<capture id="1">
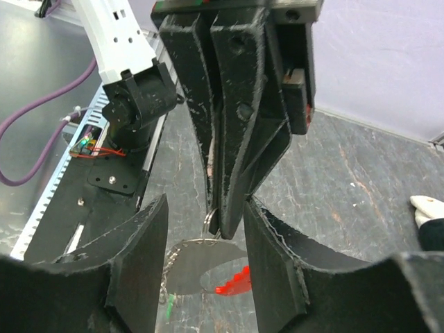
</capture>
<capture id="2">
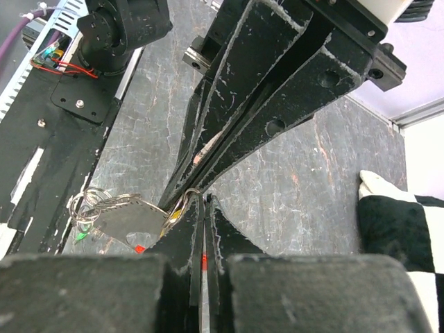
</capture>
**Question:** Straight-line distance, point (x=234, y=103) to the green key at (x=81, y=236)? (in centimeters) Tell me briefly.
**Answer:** My estimate is 28.9 centimeters.

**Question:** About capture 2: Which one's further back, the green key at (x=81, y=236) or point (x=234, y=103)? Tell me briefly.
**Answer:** Looks like the green key at (x=81, y=236).

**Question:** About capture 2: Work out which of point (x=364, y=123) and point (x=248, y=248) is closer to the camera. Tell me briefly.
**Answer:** Should be point (x=248, y=248).

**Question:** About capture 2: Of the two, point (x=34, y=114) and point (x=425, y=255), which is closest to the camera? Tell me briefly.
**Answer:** Point (x=34, y=114), it seems.

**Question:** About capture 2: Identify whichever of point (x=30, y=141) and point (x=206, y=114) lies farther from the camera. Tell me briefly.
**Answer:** Point (x=30, y=141).

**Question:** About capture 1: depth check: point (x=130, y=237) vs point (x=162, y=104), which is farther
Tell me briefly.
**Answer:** Point (x=162, y=104) is farther.

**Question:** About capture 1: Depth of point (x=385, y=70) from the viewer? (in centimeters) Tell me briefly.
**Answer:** Around 68.7 centimeters.

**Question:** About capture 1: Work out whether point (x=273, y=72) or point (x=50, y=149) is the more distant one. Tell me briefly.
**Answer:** I'd go with point (x=50, y=149).

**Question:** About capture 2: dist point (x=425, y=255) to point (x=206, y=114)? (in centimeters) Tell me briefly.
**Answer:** The distance is about 49.7 centimeters.

